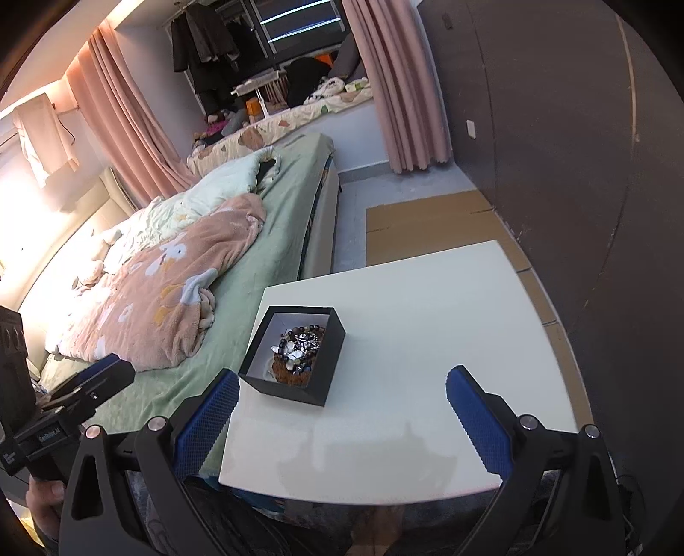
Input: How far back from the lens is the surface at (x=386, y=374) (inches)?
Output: 12.5 inches
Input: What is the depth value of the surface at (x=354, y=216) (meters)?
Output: 1.488 meters
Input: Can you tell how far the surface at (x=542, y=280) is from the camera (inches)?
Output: 30.5 inches
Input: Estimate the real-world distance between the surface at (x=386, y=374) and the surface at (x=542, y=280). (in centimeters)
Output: 84.5 centimeters
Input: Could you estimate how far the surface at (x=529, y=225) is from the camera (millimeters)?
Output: 803 millimeters
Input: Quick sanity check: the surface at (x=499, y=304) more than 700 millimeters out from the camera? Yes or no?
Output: no
